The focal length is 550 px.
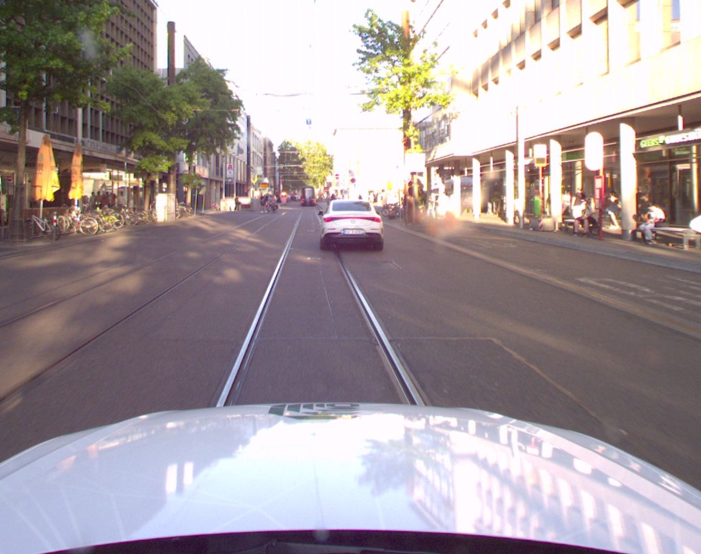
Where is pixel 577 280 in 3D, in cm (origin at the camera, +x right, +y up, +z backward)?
(420, -1, -1096)

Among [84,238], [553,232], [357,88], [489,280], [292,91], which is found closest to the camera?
[489,280]

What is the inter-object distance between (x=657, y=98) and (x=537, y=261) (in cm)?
640

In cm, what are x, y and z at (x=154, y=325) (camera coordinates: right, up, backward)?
(-239, -56, -668)

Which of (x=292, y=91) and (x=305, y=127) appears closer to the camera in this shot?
(x=305, y=127)

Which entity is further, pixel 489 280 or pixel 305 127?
pixel 305 127

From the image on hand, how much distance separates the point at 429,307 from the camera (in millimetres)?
7888

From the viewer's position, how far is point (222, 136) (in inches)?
1537

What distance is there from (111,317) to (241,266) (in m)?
5.11

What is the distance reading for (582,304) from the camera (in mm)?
8483

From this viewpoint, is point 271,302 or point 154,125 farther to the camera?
point 154,125

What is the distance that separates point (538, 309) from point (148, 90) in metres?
25.8

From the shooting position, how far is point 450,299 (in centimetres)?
856

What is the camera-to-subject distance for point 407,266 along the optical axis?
12397 millimetres

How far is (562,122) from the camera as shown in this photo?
69.5ft

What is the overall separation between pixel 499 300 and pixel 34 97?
16742mm

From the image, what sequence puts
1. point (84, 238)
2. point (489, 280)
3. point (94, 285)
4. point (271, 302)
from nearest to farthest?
point (271, 302) < point (94, 285) < point (489, 280) < point (84, 238)

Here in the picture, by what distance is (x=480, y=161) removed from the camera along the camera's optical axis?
40.0 m

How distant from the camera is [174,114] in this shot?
2761 cm

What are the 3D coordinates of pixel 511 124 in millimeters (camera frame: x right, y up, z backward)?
(7526, 7170, -26194)

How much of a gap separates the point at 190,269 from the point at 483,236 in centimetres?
1282

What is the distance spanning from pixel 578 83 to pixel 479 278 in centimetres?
1353

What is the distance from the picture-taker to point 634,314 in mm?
7994
